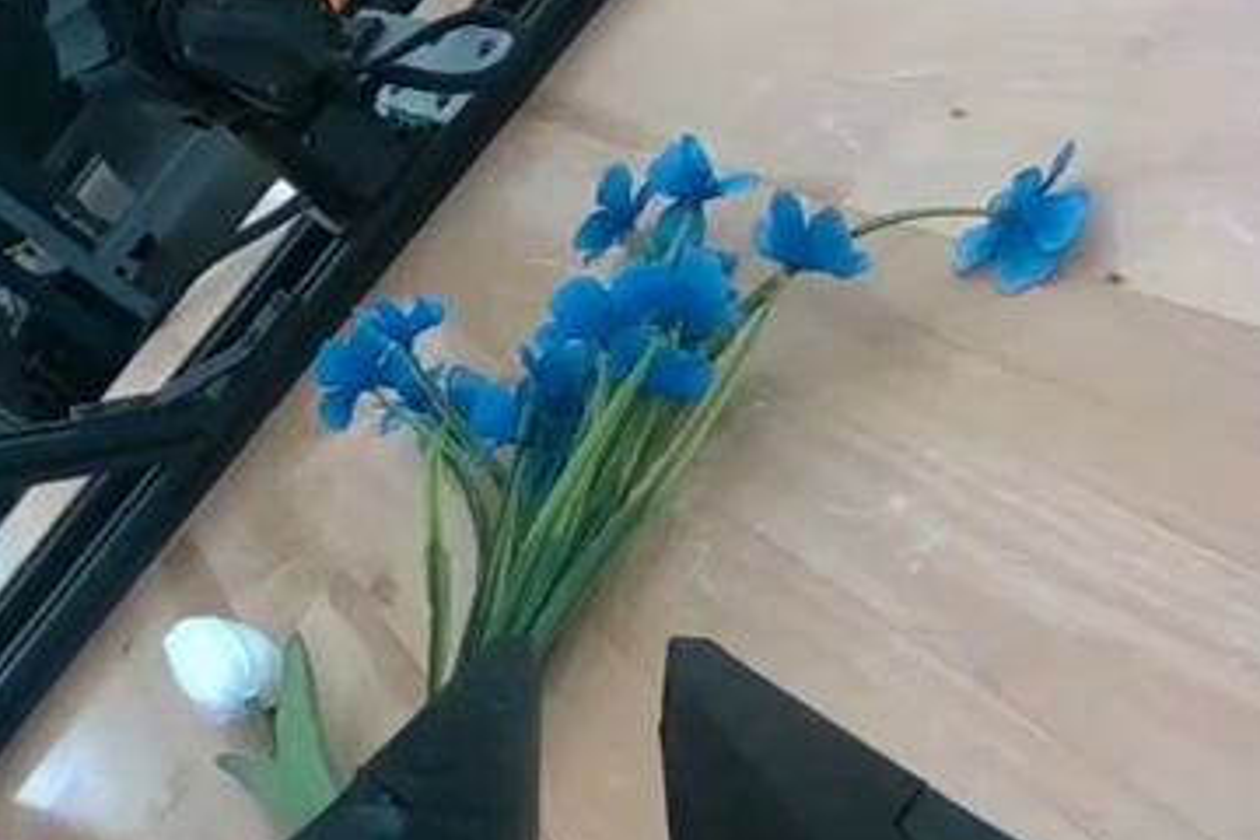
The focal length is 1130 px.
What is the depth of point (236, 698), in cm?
37.1
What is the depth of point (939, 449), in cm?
26.8
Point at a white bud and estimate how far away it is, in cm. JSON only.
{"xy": [222, 670], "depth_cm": 37.2}
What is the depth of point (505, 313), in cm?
42.0
